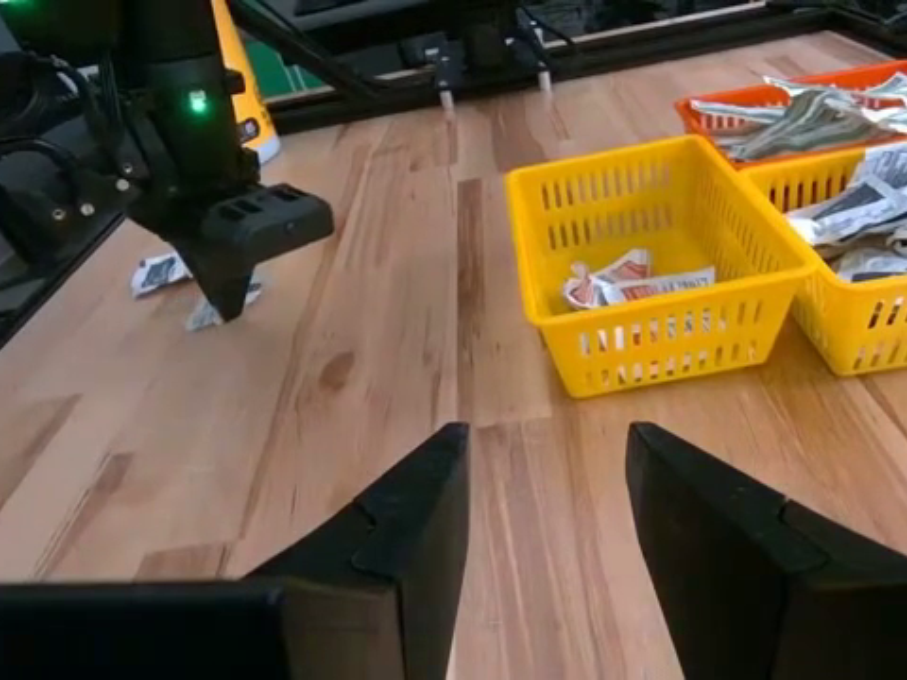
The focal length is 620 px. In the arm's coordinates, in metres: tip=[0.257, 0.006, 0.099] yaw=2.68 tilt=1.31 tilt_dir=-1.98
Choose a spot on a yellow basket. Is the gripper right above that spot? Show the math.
Yellow basket: at (667, 265)
Where the gripper would land: below the picture
Offset right in the picture ≈ 0.066 m
Offset up in the picture ≈ 0.234 m
Picture right, in the arm's axes = (cos(yaw), sin(yaw)) = (cos(2.68), sin(2.68)) = (-0.895, 0.445)
Picture up, in the arm's axes = (-sin(yaw), cos(yaw)) = (-0.445, -0.895)
Move = offset right × picture right + offset up × picture up = 0.066 × (-0.895, 0.445) + 0.234 × (-0.445, -0.895) = (-0.163, -0.180) m
New position = tip + move = (0.257, 0.006) + (-0.163, -0.180) = (0.094, -0.174) m
Distance to move = √((-0.163)² + (-0.180)²) = 0.243 m
Lined up (within 0.02 m)? 0.243 ≥ 0.02, so no
